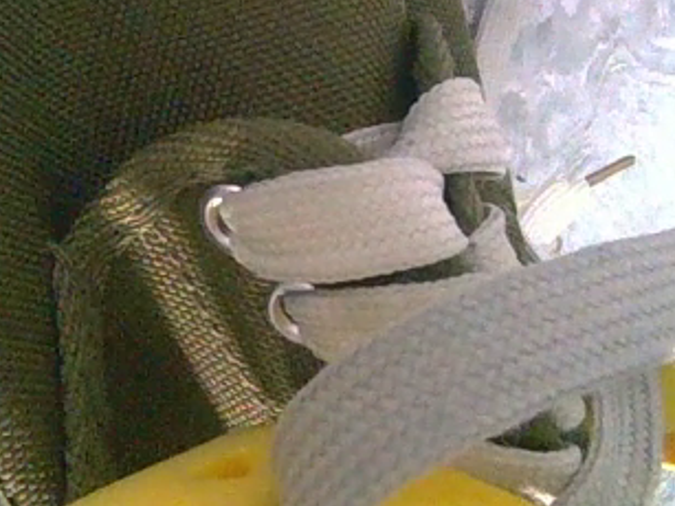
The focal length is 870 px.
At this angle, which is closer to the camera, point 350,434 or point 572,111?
point 350,434

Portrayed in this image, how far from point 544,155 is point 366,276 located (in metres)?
0.164

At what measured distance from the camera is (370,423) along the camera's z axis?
6.2 centimetres

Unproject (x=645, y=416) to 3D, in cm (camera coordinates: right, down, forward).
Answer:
(2.9, 1.5, 8.7)

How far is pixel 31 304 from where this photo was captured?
0.287ft

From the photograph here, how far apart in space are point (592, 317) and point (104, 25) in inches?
2.26

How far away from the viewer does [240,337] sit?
9.1 cm

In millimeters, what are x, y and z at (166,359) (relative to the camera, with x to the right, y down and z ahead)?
(-18, 11, 93)

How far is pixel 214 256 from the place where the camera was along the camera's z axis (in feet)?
0.287

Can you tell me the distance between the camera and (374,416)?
6.2 cm

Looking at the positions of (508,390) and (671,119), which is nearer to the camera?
(508,390)

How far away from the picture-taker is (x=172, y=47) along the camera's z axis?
94 mm

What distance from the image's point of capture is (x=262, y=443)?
0.281ft

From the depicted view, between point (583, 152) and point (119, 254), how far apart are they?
19.3cm

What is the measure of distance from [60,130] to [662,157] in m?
0.257

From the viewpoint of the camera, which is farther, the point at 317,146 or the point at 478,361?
the point at 317,146

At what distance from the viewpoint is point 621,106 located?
0.273 metres
